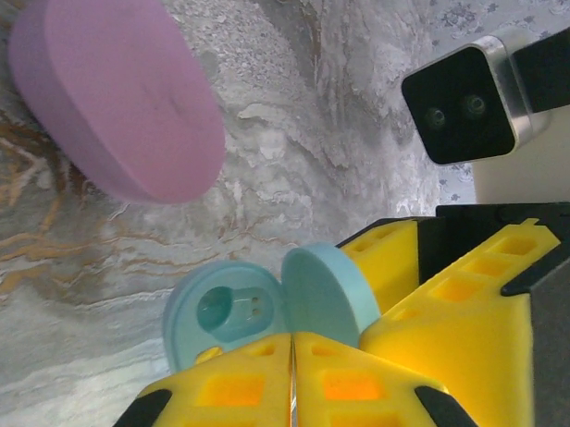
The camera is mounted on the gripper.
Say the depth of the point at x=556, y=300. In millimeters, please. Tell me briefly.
82 mm from the camera.
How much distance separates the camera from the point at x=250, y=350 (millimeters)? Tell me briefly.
It's roughly 78 mm from the lens.
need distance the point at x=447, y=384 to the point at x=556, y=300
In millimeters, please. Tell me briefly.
It comes to 31 mm.
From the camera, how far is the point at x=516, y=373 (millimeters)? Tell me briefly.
About 77 mm.
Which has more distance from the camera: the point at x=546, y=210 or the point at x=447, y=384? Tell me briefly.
It would be the point at x=546, y=210.
